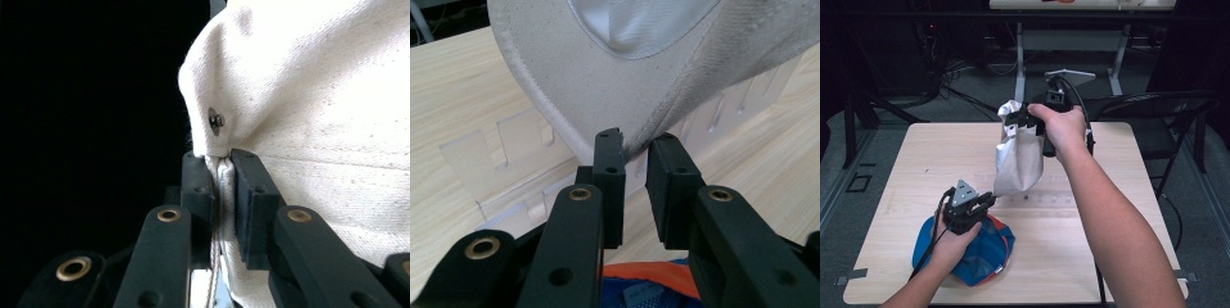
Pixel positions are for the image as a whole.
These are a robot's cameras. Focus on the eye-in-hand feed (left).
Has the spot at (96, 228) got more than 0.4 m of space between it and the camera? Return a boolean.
True
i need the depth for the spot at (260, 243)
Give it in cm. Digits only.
8.2
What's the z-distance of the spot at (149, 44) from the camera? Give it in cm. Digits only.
108.6
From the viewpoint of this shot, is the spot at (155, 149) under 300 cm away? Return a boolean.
True
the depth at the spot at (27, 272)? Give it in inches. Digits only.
37.8
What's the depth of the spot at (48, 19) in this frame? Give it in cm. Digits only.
85.9
